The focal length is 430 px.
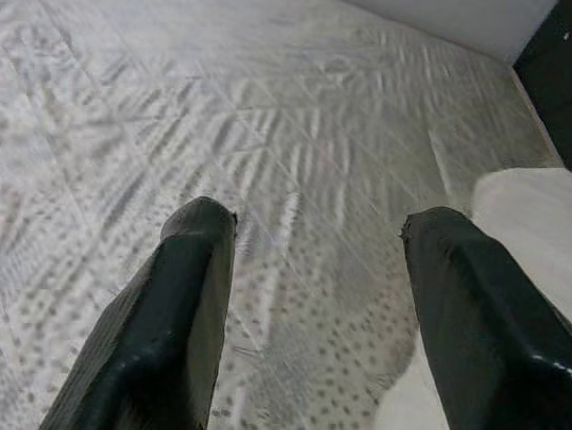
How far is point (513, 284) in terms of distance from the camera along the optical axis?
0.221ft

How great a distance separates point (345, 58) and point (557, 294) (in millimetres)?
699

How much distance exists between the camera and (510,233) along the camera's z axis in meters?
0.536

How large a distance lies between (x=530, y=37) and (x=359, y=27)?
50.2 cm

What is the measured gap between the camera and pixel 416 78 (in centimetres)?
100.3

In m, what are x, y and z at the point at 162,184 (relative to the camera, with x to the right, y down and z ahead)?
(-0.161, -0.040, 0.560)

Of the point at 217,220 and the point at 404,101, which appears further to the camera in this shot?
the point at 404,101

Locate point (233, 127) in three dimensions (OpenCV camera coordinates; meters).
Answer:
(-0.085, -0.140, 0.681)

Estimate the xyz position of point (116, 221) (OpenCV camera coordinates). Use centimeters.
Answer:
(-19.8, 0.8, 50.1)

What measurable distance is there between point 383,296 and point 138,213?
0.324 metres

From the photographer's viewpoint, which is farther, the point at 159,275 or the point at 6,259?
the point at 6,259

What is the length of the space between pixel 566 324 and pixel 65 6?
926mm

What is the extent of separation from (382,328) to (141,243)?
0.301 metres

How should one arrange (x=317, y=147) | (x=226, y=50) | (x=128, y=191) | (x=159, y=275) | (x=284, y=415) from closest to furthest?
(x=159, y=275) → (x=284, y=415) → (x=128, y=191) → (x=317, y=147) → (x=226, y=50)

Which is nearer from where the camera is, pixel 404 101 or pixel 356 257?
pixel 356 257

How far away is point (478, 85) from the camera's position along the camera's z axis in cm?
108.0

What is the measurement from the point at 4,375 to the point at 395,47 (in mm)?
1050

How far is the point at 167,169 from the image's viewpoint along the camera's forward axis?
0.578 metres

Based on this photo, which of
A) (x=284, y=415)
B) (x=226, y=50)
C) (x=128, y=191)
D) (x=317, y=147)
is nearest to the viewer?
(x=284, y=415)

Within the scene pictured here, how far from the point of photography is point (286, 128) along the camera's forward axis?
0.722m

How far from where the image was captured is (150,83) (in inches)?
27.21

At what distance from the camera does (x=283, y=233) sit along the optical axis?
22.34 inches

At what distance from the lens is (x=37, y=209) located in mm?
481
